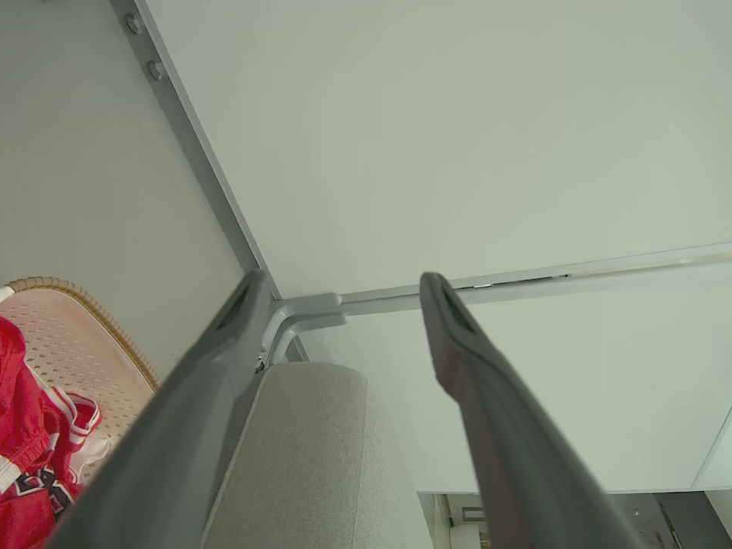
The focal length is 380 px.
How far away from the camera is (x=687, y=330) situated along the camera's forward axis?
919mm

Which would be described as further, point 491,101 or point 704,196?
point 704,196

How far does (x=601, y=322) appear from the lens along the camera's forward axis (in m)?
0.925

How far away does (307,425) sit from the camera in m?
0.644

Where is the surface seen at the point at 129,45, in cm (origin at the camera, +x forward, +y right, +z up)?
(63.2, -43.8, 42.7)

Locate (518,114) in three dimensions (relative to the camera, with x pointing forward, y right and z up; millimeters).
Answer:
(658, 265, 277)

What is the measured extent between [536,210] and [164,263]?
2.389 feet

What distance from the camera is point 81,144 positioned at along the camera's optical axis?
0.519 meters

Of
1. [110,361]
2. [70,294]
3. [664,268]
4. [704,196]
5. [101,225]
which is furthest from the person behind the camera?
[664,268]

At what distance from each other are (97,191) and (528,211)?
0.776m

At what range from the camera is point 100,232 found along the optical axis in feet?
1.763

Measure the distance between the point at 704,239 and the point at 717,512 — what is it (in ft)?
13.753

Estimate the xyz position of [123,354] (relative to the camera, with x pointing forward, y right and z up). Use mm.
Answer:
(403, -276, -92)

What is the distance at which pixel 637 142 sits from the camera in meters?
0.674

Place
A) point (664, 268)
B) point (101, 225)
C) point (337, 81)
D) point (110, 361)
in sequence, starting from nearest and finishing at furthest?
1. point (110, 361)
2. point (101, 225)
3. point (337, 81)
4. point (664, 268)

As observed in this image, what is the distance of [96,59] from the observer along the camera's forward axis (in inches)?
21.91

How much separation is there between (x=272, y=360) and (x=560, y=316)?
27.38 inches

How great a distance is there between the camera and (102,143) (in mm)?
557

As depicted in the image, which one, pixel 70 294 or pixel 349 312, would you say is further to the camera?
pixel 349 312

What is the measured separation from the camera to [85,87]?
1.754 ft

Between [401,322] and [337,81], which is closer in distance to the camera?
[337,81]

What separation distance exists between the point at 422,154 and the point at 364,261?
277 mm

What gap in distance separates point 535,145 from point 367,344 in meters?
0.626
